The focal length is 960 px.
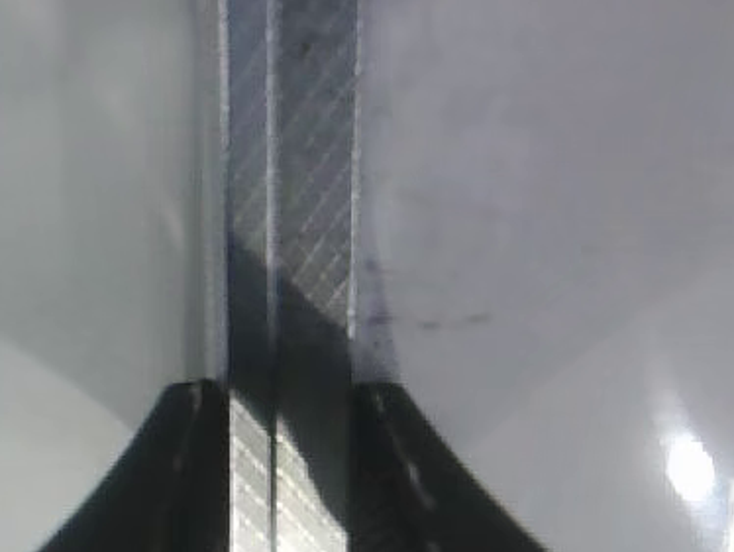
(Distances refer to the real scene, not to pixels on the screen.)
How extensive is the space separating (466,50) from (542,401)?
1.92 inches

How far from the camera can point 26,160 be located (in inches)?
4.12

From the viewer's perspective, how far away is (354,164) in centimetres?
11.0

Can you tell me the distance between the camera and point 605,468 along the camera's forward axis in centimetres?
13.9

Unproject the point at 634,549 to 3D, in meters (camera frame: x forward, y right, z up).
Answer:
(0.147, 0.038, -0.038)

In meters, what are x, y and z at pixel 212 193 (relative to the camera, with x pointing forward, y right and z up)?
(0.110, -0.018, 0.009)

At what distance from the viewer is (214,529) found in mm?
111

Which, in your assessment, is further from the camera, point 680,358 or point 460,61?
point 680,358

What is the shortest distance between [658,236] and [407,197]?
0.113 ft

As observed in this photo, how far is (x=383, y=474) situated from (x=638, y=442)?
5.6 centimetres

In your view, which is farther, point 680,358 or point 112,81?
point 680,358

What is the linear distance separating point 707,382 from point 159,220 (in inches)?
3.05

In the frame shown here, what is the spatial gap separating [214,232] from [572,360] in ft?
0.165

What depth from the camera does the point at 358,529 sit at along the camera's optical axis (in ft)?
0.362

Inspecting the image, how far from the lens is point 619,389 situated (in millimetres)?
134

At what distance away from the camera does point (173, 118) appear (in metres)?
0.107

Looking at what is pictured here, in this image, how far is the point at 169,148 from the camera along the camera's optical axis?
0.355 ft

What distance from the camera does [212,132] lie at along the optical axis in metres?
0.108

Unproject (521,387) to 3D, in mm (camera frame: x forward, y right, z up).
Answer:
(130, 20, -14)

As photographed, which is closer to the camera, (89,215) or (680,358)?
(89,215)

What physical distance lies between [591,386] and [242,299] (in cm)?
5.0
